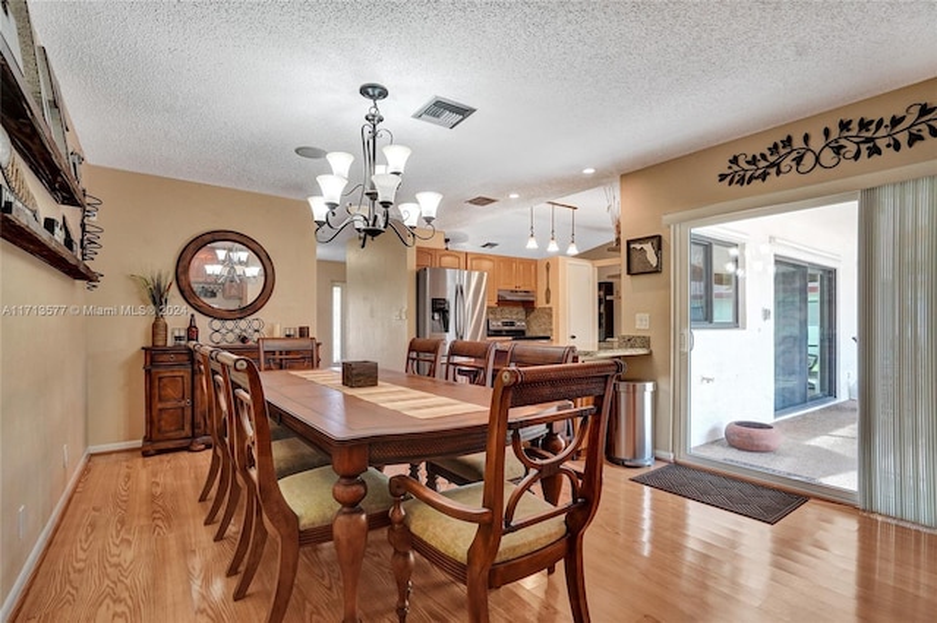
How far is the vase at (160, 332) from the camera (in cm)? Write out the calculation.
Endpoints: (159, 315), (159, 346)
Actual size: about 27.1 cm
Size in the image = 346 - 315 = 31 px
Focal length: about 450 px
Depth = focal length * actual size / size in the image = 450 * 27.1 / 31 = 393.4 cm
